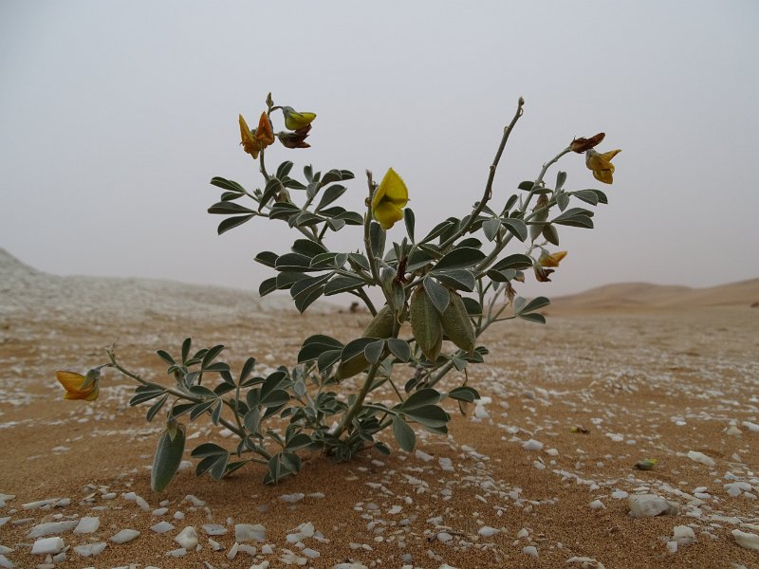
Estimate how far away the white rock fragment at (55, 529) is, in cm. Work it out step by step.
Edges: (29, 532), (76, 524)
True size: about 2.3 cm
Size in the image = sqrt((76 - 29)^2 + (532 - 524)^2) = 48 px
Focal length: about 580 px
Distance = focal length * true size / size in the image = 580 * 2.3 / 48 = 27.8 cm
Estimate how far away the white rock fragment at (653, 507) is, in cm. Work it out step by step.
Edges: (627, 505), (677, 505)
True size: about 2.5 cm
Size in the image = 677 - 627 = 50 px
Distance = focal length * true size / size in the image = 580 * 2.5 / 50 = 29.0 cm
